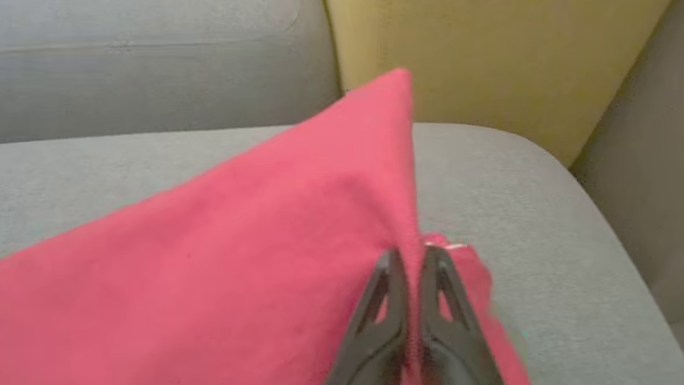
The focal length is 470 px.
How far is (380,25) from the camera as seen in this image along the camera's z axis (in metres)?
0.411

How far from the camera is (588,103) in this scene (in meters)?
0.482

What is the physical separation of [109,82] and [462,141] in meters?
0.326

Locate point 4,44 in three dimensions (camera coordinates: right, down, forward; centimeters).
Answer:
(-29.5, -12.9, 45.2)

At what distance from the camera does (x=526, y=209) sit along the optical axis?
322 millimetres

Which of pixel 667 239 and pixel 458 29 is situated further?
pixel 667 239

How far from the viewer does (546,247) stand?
0.298m

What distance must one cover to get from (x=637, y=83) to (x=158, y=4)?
1.650 feet

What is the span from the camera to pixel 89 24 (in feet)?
1.534

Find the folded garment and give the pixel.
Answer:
(180, 301)

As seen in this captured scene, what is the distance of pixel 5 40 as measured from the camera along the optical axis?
454 mm

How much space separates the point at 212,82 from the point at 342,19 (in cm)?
14.1

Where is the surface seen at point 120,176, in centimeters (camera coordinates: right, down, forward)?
(-14.0, -0.9, 31.9)

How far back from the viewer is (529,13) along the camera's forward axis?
39.0 cm

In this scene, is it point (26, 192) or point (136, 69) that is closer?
point (26, 192)

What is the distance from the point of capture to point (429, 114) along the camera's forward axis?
0.465 meters

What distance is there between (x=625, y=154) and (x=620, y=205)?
2.62 inches

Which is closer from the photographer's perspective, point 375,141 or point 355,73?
point 375,141
